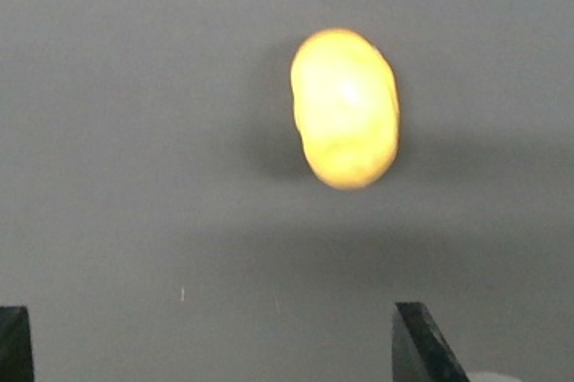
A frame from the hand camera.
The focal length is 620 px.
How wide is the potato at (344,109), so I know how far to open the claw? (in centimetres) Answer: 6.3 cm.
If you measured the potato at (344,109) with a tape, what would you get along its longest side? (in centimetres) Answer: 9.6 cm.
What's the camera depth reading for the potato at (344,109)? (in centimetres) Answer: 35.2 cm.
